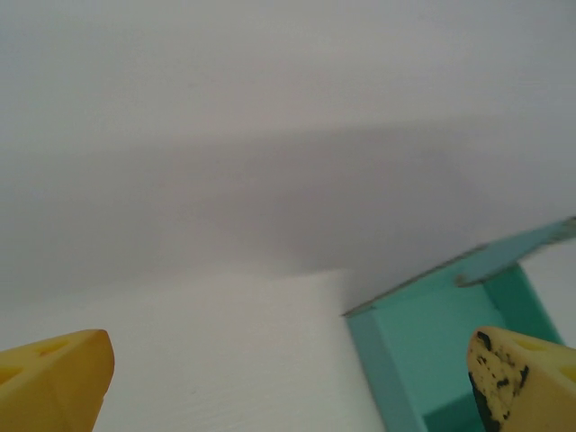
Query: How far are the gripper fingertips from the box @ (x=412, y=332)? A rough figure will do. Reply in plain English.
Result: Distance from the claw tips to the box @ (x=412, y=332) is estimated at 9 in.
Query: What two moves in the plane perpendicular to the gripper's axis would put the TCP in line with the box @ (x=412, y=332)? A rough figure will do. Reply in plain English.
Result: In gripper coordinates, pointing the fingers straight at the box @ (x=412, y=332) calls for a shift of 4 in to the right and 5 in down.
